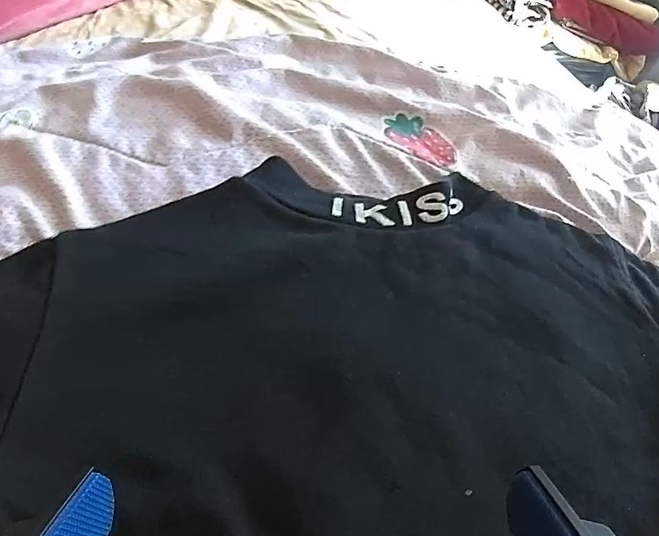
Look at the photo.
Q1. Does the pale lilac strawberry-print sheet @ x=150, y=106 lie beyond 40 centimetres of the camera? (Y/N)
A1. N

Q2. which one is more distant the white-lettered collar @ x=389, y=212 or the spot at pixel x=281, y=326
A2. The white-lettered collar @ x=389, y=212

Q3. Range to the spot at pixel x=612, y=65? Round it.
A3. Approx. 144 centimetres

Q4. Of the spot at pixel x=566, y=419 and the spot at pixel x=568, y=151, which one is farther from the camera?
A4. The spot at pixel x=568, y=151

Q5. What's the straight distance from the white-lettered collar @ x=389, y=212 over to the pale lilac strawberry-print sheet @ x=150, y=106? Round it.
A5. Approx. 19 centimetres

Q6. For this image, determine the depth of the spot at pixel x=225, y=144. Round it.
A6. Approx. 31 centimetres

Q7. What's the range from the camera to the spot at pixel x=433, y=104? Round it.
A7. Approx. 41 centimetres

Q8. Checking: how far is the spot at pixel x=1, y=223 from my camera right now? Round it.
A8. Approx. 23 centimetres

